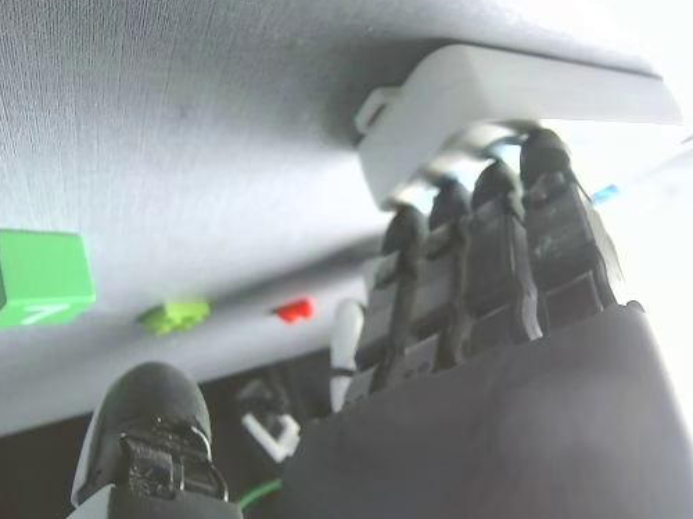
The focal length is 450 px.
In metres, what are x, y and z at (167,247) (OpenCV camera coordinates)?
(-0.092, -0.006, 0.252)

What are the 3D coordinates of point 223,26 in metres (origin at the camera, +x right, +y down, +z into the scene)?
(-0.032, -0.062, 0.133)

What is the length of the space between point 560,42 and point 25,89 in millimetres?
187

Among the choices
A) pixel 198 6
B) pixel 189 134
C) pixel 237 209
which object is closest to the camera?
pixel 198 6

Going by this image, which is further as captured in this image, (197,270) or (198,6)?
(197,270)

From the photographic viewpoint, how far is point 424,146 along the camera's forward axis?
0.17 meters

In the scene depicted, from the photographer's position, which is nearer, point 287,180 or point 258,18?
point 258,18

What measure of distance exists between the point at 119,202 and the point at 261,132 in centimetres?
6.4

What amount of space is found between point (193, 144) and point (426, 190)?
8.6cm

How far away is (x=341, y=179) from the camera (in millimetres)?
246

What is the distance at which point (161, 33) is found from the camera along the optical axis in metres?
0.13

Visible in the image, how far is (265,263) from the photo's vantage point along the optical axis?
0.33m

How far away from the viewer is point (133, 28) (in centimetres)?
12.4

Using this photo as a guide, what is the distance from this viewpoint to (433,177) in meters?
0.17

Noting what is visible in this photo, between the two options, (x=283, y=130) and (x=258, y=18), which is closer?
(x=258, y=18)

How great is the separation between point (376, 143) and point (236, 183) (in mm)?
65

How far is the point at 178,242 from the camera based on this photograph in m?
0.25

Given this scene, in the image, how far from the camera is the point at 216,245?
27.1 centimetres

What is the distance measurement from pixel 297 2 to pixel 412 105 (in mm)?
58

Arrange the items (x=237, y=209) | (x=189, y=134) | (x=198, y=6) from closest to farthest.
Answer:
(x=198, y=6) → (x=189, y=134) → (x=237, y=209)

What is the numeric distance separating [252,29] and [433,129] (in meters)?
0.07

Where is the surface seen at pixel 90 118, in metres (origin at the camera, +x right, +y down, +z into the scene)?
(-0.074, -0.041, 0.148)

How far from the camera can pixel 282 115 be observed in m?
0.18
